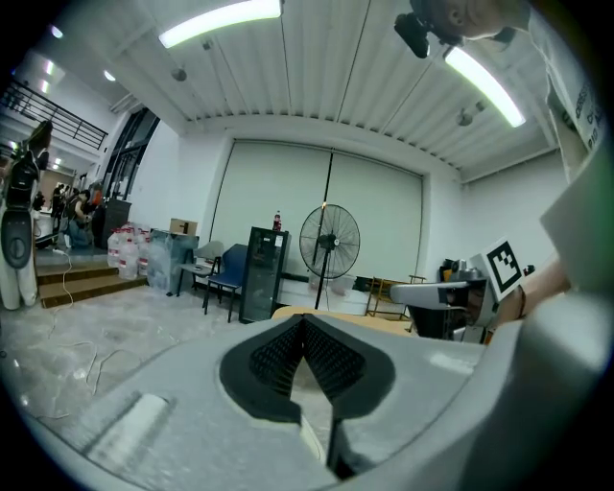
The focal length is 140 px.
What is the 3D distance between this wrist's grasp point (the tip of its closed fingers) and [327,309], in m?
1.957

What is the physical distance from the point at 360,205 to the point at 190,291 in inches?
114.94

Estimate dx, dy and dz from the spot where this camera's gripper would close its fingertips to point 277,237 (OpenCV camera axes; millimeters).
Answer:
(-260, -114, 1312)

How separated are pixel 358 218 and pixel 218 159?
8.047ft

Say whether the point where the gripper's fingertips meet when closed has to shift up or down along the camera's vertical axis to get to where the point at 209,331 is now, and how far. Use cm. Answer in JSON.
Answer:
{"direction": "down", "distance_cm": 78.8}

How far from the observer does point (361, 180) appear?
2.186 meters

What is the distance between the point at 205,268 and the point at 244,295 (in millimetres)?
690

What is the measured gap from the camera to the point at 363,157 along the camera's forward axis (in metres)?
2.178

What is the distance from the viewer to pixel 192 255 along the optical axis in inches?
68.89

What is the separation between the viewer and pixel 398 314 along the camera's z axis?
1.899 m

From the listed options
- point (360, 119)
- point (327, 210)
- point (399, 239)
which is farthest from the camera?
point (399, 239)

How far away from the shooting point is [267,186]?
2172 millimetres

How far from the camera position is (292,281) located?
86.78 inches

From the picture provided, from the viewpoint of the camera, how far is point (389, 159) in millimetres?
2067

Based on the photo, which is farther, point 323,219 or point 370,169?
point 370,169

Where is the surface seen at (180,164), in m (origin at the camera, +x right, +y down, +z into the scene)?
(-2.213, -1.434, 1.961)

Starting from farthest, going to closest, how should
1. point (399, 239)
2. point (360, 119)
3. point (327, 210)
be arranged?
point (399, 239), point (360, 119), point (327, 210)

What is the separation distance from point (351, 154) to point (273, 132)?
4.385 ft

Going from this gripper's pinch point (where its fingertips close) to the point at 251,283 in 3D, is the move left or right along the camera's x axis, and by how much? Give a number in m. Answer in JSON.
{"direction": "left", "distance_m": 0.536}

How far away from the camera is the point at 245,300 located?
141.5 centimetres

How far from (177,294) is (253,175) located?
82.77 inches

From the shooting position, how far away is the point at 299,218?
85.30 inches

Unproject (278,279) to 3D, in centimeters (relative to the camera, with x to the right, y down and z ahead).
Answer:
(-24.5, 36.4, 141.5)

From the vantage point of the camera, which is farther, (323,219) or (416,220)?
(416,220)

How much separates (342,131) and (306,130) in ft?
1.877

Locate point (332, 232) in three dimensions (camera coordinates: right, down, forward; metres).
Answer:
(0.326, -0.121, 1.587)
